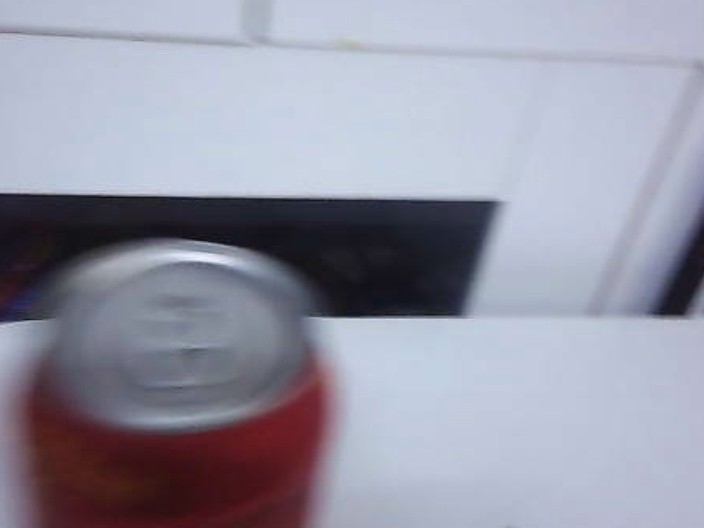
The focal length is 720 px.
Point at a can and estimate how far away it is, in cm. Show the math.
Pixel: (178, 405)
Edges: (30, 440), (322, 440)
Size in pixels = 322 - 30 = 292 px
Actual size ~ 5.6 cm
Depth = focal length * actual size / size in pixels = 720 * 5.6 / 292 = 13.8 cm
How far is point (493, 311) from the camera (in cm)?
39.7
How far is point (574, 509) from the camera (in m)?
0.263
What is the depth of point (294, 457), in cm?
13.8
